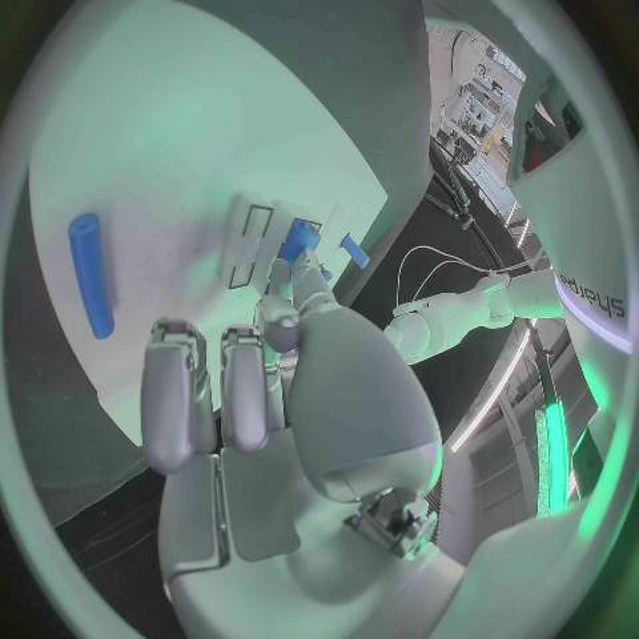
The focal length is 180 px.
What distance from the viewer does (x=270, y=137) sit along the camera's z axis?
0.267 feet

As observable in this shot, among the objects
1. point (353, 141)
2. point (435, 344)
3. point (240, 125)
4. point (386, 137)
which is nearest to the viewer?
point (240, 125)

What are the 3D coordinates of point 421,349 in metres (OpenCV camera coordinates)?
(0.223, 0.051, 0.329)

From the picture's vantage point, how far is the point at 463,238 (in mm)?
543

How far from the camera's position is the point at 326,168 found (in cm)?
13.1

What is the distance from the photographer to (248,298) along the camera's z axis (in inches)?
6.62

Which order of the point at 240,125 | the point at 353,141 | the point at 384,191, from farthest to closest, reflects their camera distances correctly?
the point at 384,191 → the point at 353,141 → the point at 240,125

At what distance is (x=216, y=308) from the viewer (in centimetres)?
13.9

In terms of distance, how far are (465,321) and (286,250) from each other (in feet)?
1.39

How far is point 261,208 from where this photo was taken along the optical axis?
98 mm

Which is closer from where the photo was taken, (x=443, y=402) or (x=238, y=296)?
(x=238, y=296)

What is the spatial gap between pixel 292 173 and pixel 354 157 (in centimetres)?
7.9

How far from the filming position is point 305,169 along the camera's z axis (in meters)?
0.12

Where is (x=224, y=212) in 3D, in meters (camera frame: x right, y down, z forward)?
(-0.053, -0.051, 0.092)

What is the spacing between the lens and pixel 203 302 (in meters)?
0.12

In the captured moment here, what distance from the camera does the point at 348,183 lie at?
0.17 meters

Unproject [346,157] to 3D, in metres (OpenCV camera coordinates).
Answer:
(0.031, -0.119, 0.139)

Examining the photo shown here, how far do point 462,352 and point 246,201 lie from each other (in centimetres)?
118.6

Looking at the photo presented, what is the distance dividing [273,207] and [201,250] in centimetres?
5.1

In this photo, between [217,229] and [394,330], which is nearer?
[217,229]

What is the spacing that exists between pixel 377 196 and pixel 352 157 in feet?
0.40

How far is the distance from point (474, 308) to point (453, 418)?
0.95m

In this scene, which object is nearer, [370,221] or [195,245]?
[195,245]
